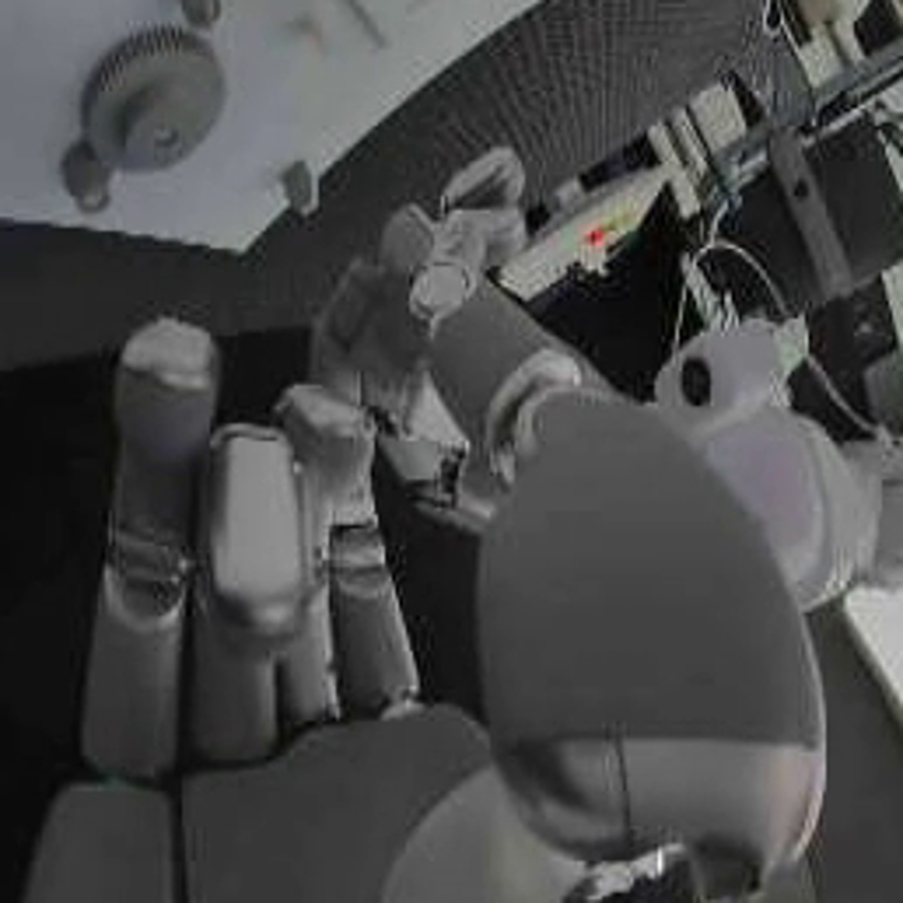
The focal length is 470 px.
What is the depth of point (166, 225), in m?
0.239
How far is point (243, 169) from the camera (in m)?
0.240
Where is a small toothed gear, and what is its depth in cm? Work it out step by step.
Pixel: (155, 92)
Endpoints: (152, 29), (152, 169)
Apparent size = 169 − 29 = 140 px
Actual size ≈ 4.6 cm
Distance from the camera = focal length × actual size / apparent size = 470 × 4.6 / 140 = 15.4 cm
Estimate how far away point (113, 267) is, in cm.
24.3
